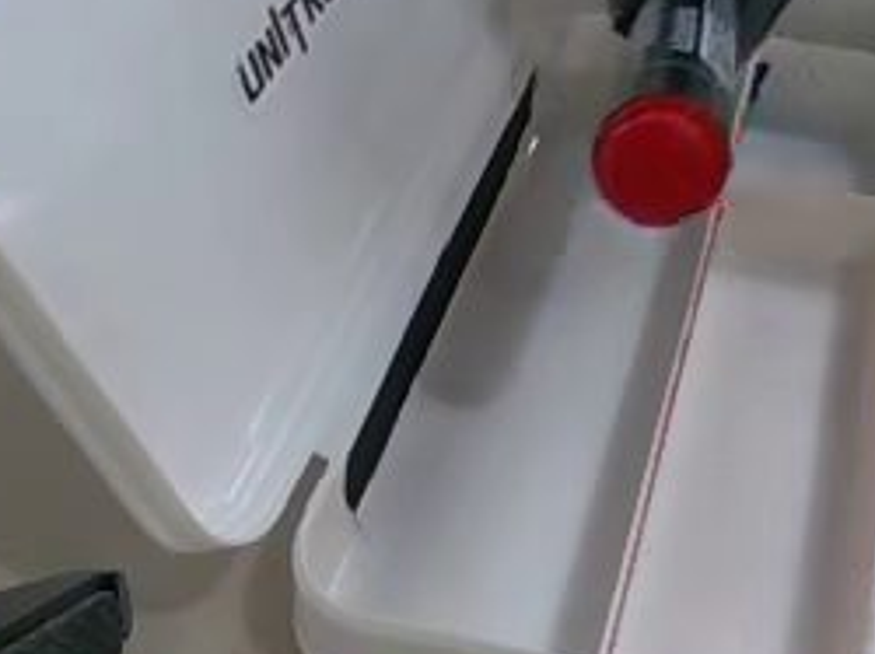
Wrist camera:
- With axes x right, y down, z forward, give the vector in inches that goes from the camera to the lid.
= (-1.9, -2.6, 7.9)
